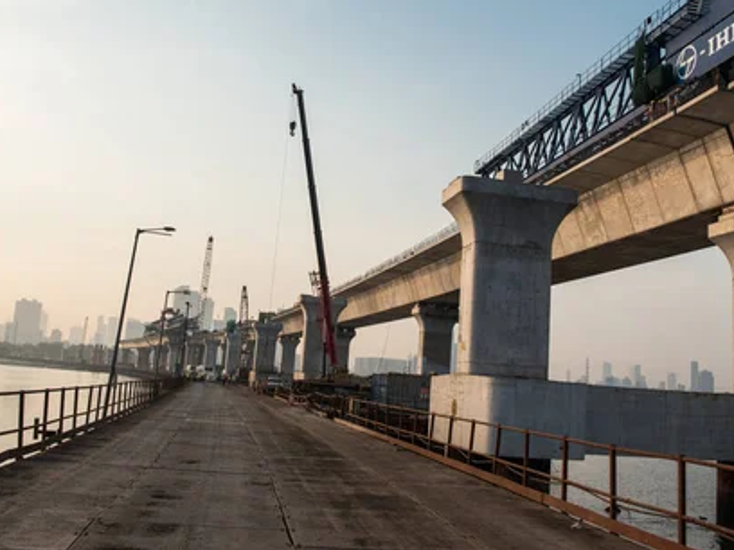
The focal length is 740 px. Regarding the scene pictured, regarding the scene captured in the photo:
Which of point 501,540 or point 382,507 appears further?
point 382,507

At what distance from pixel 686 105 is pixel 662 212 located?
5.32 meters

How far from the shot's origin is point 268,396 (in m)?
73.7

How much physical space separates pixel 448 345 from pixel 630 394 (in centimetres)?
3865

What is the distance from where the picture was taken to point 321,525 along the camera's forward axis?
11403 mm

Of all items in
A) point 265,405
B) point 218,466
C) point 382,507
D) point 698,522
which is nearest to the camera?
point 698,522

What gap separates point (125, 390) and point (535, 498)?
1031 inches

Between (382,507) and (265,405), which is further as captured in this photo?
(265,405)

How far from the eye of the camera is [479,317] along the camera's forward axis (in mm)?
24547

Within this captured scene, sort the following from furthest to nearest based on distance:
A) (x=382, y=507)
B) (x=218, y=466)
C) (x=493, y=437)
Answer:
(x=493, y=437) > (x=218, y=466) > (x=382, y=507)

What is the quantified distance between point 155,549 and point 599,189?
26.1 m

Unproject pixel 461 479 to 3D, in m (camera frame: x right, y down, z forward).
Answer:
(2.29, 4.95, 18.33)

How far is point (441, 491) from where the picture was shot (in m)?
16.0

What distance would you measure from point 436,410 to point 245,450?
7.62 metres

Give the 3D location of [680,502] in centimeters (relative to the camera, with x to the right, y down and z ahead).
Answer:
(439, 318, 1062)

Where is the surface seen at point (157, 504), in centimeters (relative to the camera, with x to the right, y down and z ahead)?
(-342, 373, 1225)

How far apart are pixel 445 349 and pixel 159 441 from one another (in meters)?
42.6

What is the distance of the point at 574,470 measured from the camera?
48547 millimetres

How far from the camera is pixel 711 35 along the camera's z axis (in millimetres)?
29792

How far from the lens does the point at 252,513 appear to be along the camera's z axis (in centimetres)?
1200

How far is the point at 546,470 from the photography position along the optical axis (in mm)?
25371

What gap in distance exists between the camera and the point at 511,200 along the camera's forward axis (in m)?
25.0

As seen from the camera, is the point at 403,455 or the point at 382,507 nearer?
the point at 382,507
